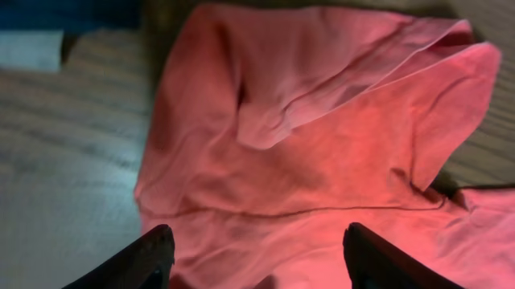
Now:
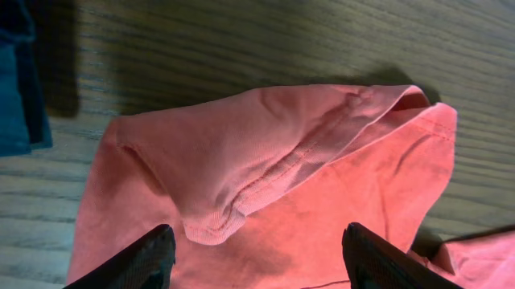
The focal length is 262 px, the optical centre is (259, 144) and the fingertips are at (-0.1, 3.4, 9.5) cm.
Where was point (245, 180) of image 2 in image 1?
[297, 92]
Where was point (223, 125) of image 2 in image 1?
[287, 33]
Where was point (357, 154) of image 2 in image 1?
[399, 85]
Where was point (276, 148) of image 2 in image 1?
[328, 65]
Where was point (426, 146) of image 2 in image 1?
[463, 87]
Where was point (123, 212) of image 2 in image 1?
[192, 102]
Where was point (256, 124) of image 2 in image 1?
[314, 38]
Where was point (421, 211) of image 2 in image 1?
[447, 150]
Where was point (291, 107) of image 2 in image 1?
[346, 29]
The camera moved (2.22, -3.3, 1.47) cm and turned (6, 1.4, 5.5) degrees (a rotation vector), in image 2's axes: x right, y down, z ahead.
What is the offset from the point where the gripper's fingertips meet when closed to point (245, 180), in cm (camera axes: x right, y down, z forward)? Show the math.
In image 1: (297, 92)
Lens distortion: small
With the camera's turn undone = (297, 92) rotated by (-6, -1.4, -5.5) degrees = (286, 117)
Parallax in y = 117 − 180 = -63 px
Pixels from centre = 117 − 144 = -27 px
Depth = (focal length × move down − pixels from centre × move ahead) / parallax = (262 × (-3.3) − (-27) × 1.47) / (-63) = (-864.6 − (-39.69)) / (-63) = -824.91 / (-63) = 13.1 cm
Right of the camera = (x − centre x) × depth / focal length = (245 − 259) × 13.1 / 262 = -0.7 cm
Down from the camera = (y − centre y) × depth / focal length = (180 − 144) × 13.1 / 262 = 1.8 cm
Offset = (right, down, depth) − fingertips = (-0.7, 1.8, 13.1) − (-0.1, 3.4, 9.5) = (-0.6, -1.6, 3.6) cm
Between the fingers? no
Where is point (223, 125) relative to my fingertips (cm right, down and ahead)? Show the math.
In image 1: (287, 33)
Lens distortion: small
With the camera's turn undone = (287, 33) rotated by (-6, -1.4, -5.5) degrees = (271, 62)
Parallax in y = 62 − 125 = -63 px
Pixels from centre = 62 − 144 = -82 px
Depth = (focal length × move down − pixels from centre × move ahead) / parallax = (262 × (-3.3) − (-82) × 1.47) / (-63) = (-864.6 − (-120.54)) / (-63) = -744.06 / (-63) = 11.8 cm
Right of the camera = (x − centre x) × depth / focal length = (223 − 259) × 11.8 / 262 = -1.6 cm
Down from the camera = (y − centre y) × depth / focal length = (125 − 144) × 11.8 / 262 = -0.9 cm
Offset = (right, down, depth) − fingertips = (-1.6, -0.9, 11.8) − (-0.1, 3.4, 9.5) = (-1.5, -4.3, 2.3) cm
Between the fingers? no
